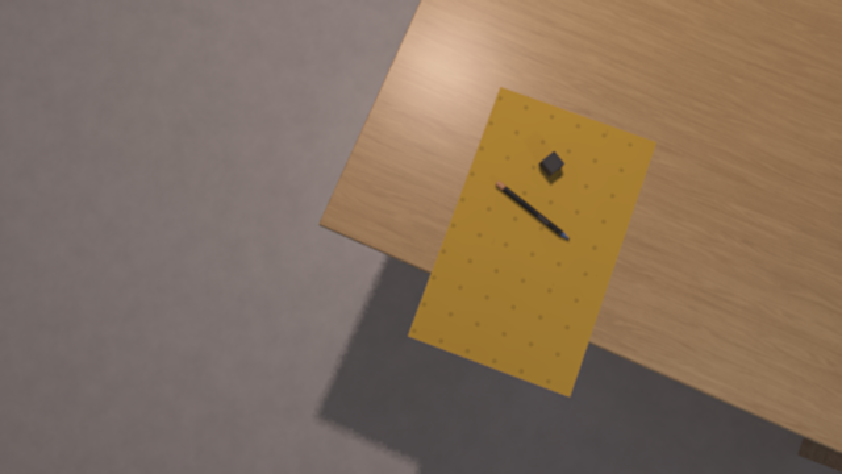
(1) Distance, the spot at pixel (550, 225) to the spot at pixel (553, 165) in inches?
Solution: 3.8
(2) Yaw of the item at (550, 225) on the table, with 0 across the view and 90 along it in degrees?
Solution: 39
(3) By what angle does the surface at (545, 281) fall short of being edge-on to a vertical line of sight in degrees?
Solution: 90
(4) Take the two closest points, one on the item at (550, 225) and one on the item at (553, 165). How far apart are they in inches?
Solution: 2.2
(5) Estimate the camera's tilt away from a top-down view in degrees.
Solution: 6
